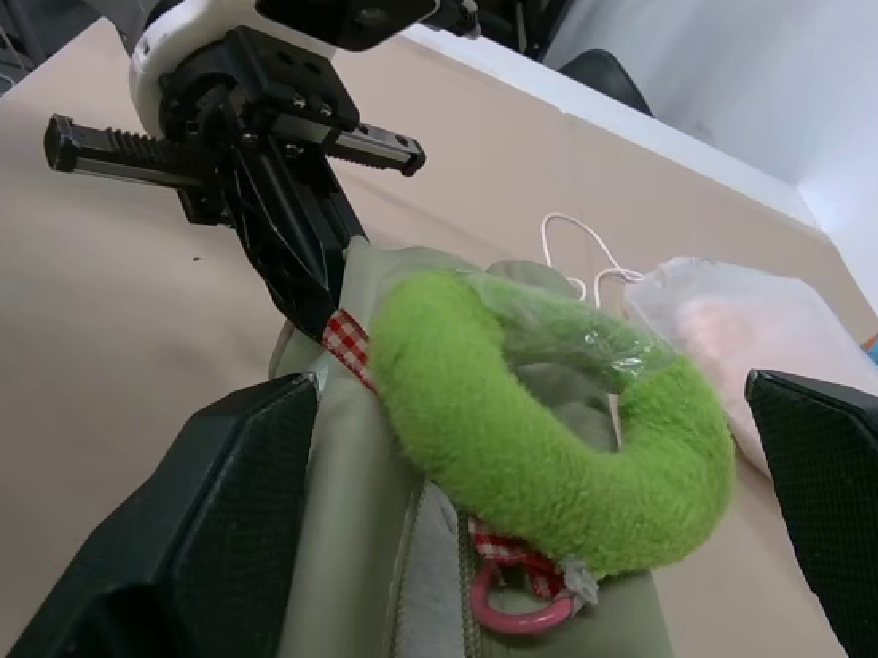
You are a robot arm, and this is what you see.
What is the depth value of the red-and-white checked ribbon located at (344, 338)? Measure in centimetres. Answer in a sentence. The red-and-white checked ribbon located at (344, 338) is at a depth of 12.0 centimetres.
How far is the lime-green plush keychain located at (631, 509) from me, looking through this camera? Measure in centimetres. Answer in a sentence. From where the picture was taken, the lime-green plush keychain located at (631, 509) is about 9.9 centimetres away.
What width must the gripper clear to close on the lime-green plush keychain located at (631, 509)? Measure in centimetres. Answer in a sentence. The physical width of the lime-green plush keychain located at (631, 509) comes out to 6.7 centimetres.
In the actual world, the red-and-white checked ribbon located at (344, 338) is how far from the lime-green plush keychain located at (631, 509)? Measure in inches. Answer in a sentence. A string stretched from the red-and-white checked ribbon located at (344, 338) to the lime-green plush keychain located at (631, 509) would measure 2.4 inches.
